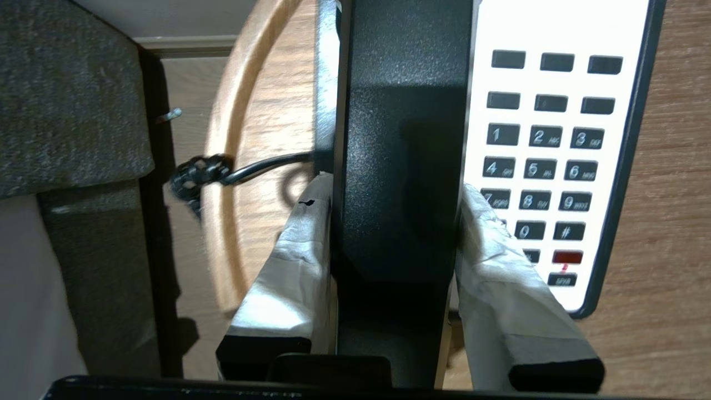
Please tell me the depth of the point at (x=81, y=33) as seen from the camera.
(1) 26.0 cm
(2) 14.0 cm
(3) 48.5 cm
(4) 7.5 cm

(3)

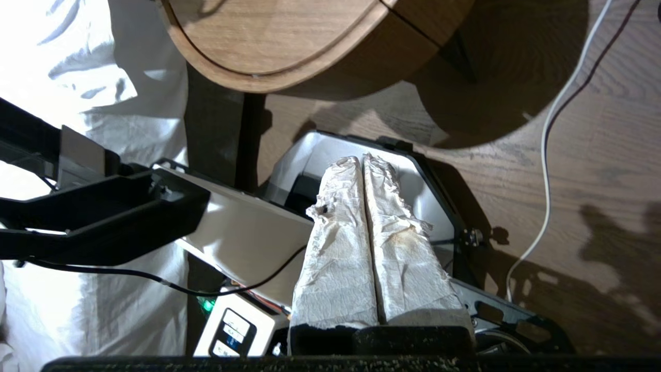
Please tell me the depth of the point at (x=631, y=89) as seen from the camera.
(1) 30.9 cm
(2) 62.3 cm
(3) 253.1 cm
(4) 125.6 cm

(2)

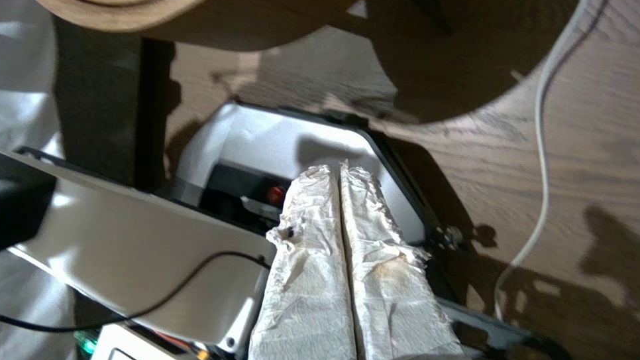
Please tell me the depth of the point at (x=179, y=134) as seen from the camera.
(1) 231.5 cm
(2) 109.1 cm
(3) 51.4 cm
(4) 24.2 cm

(2)

